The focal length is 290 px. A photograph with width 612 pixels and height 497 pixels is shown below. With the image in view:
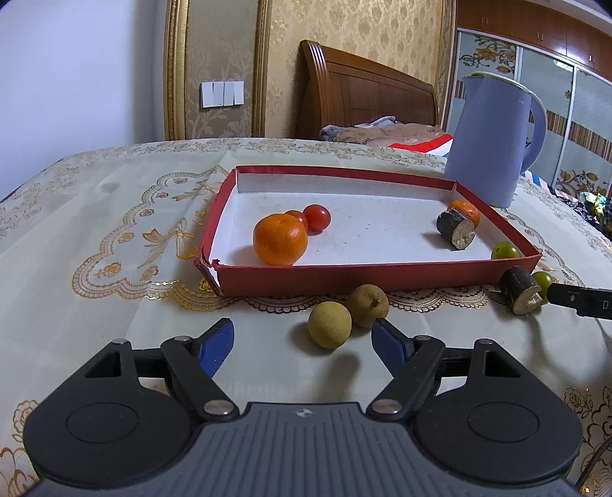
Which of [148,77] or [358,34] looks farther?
[358,34]

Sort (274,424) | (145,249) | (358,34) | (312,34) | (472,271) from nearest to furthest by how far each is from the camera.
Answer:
1. (274,424)
2. (472,271)
3. (145,249)
4. (312,34)
5. (358,34)

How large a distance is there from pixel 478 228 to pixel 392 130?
4.114 ft

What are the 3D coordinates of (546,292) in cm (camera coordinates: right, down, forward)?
(23.6, 3.7, 20.2)

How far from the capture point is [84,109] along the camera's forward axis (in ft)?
1.949

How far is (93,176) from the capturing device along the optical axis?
402 mm

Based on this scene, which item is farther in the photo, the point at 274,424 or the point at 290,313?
the point at 290,313

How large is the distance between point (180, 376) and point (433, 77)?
3.124 metres

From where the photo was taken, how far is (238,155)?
1.614ft

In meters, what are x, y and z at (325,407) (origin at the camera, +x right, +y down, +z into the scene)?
(0.005, 0.036, 0.060)

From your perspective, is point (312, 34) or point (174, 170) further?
point (312, 34)

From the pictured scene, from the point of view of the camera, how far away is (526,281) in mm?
195

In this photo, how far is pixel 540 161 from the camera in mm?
2438

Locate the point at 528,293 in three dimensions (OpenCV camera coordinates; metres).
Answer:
(0.195, 0.034, 0.190)

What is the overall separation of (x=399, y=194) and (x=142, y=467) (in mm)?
398

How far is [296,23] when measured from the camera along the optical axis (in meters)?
0.963

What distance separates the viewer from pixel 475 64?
2.516m

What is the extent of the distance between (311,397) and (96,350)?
14.2 centimetres

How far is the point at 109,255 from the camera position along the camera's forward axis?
227 millimetres

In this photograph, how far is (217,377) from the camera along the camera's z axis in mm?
148

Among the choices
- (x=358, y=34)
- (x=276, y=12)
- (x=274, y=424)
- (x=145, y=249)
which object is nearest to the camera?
(x=274, y=424)

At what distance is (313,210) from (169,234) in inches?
5.78

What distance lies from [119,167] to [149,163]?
6.1 centimetres
